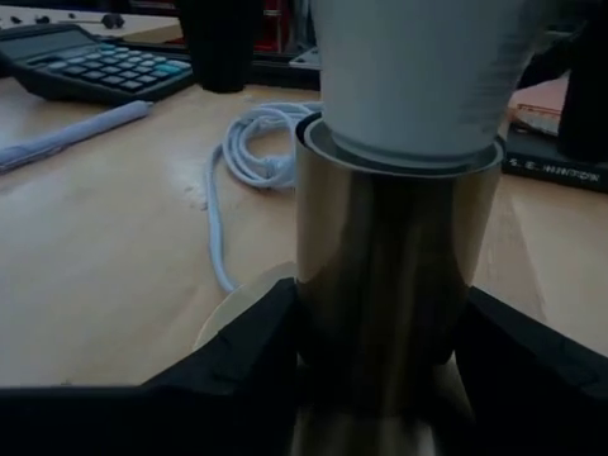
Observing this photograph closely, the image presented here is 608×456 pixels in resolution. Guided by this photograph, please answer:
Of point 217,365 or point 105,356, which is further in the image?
point 105,356

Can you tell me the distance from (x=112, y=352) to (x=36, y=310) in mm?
42

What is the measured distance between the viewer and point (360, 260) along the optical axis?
73mm

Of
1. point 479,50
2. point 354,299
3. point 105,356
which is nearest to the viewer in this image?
point 479,50

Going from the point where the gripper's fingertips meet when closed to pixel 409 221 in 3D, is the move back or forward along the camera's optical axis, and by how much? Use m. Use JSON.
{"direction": "back", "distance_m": 0.042}

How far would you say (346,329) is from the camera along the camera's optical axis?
8.1 cm

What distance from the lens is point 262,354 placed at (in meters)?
0.069

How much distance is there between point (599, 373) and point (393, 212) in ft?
0.130

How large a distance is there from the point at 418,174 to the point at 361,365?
0.042 m

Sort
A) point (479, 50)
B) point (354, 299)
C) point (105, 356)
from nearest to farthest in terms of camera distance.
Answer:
1. point (479, 50)
2. point (354, 299)
3. point (105, 356)

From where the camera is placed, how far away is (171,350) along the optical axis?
0.156 m

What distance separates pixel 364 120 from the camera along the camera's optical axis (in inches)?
2.57

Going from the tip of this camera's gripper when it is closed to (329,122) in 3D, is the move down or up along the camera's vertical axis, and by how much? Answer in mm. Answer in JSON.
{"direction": "up", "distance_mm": 38}

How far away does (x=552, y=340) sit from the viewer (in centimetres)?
6.9

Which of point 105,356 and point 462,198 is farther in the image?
point 105,356

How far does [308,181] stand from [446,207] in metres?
0.024

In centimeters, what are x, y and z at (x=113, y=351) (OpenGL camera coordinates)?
(-7.0, -4.6, -15.6)

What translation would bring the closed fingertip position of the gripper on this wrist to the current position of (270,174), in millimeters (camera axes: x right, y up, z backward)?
(-37, 49, -118)

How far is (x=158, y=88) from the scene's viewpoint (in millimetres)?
355

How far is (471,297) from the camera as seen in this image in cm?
9.2

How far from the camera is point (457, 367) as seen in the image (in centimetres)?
9.6

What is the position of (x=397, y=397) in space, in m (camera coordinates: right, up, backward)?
(0.020, -0.037, -0.088)

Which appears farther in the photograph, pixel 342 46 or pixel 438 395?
pixel 438 395

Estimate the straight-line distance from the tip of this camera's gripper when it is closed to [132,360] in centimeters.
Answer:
9.6

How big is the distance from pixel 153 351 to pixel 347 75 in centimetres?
13.1

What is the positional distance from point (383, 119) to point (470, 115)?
14 millimetres

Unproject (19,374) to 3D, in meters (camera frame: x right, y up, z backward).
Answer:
(-0.097, -0.050, -0.148)
